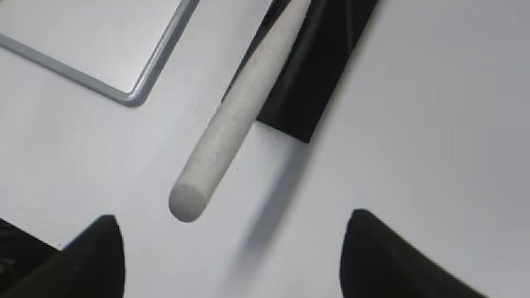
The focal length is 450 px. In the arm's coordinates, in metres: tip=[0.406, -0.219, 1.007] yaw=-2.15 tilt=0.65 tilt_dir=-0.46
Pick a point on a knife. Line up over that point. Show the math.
Knife: pixel (238, 108)
Where the gripper would land: (256, 254)
Gap right in the picture ~ -0.004 m
Gap up in the picture ~ 0.066 m
Picture right, in the arm's axes = (cos(yaw), sin(yaw)) = (cos(-2.15), sin(-2.15)) = (-0.547, -0.837)
Picture up, in the arm's axes = (-sin(yaw), cos(yaw)) = (0.837, -0.547)
Move = gap right * picture right + gap up * picture up = -0.004 * (-0.547, -0.837) + 0.066 * (0.837, -0.547) = (0.057, -0.033) m
New position = tip + move = (0.406, -0.219) + (0.057, -0.033) = (0.463, -0.252) m
Length of the move = sqrt(0.057**2 + (-0.033)**2) = 0.066 m
Lined up before moving (within 0.02 m)? 0.066 >= 0.02, so no
